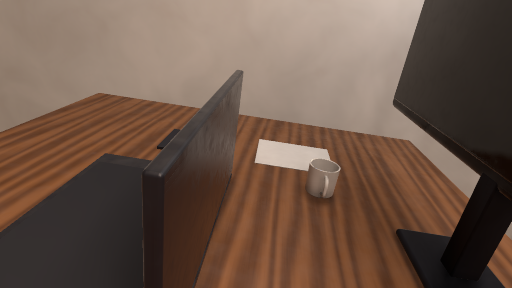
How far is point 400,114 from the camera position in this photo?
1870 mm

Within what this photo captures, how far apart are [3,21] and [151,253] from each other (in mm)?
2294

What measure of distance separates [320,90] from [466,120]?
4.131 ft

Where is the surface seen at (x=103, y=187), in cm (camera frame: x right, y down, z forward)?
(-37.6, 10.7, 74.8)

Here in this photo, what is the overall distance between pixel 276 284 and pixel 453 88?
1.906 ft

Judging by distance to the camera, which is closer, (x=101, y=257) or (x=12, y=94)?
(x=101, y=257)

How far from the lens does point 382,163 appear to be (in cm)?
119.1

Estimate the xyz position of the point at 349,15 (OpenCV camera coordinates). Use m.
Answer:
(0.519, -0.713, 1.684)

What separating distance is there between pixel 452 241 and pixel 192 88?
1616 millimetres

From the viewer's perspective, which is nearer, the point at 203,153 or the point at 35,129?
the point at 203,153

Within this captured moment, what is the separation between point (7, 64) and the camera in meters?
1.964

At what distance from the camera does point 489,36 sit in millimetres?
599

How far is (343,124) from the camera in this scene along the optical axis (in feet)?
6.315

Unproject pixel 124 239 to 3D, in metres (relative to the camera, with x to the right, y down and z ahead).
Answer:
(-0.259, 0.188, 0.598)

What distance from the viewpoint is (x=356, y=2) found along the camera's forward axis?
5.436 ft

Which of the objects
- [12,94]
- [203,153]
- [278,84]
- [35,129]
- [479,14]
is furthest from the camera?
[12,94]

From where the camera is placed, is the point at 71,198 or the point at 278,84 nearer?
the point at 71,198

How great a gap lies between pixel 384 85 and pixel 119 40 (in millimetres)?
1622

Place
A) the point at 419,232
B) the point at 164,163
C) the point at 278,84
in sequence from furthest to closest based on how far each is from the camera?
the point at 278,84 > the point at 419,232 > the point at 164,163

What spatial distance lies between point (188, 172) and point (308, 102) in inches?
63.47

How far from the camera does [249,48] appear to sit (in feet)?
5.896

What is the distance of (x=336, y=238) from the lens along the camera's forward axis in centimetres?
73.3

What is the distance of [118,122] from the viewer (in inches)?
47.98
